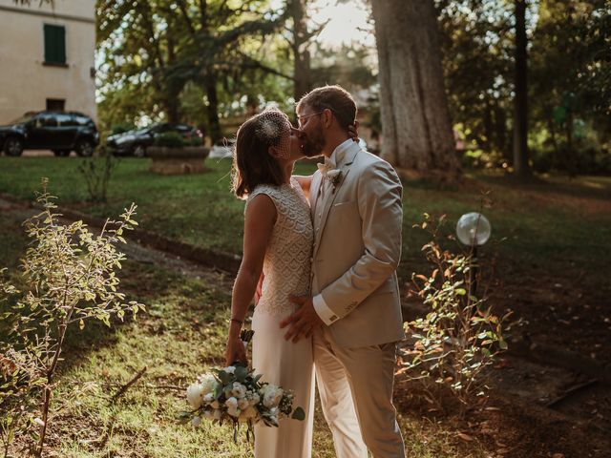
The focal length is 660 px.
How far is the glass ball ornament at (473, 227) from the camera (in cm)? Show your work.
Edges: (455, 229), (491, 229)
True span ≈ 28.1 cm
Span in pixels = 491 - 455 = 36 px
Depth = focal length × true span / span in pixels = 660 × 28.1 / 36 = 515.2 cm
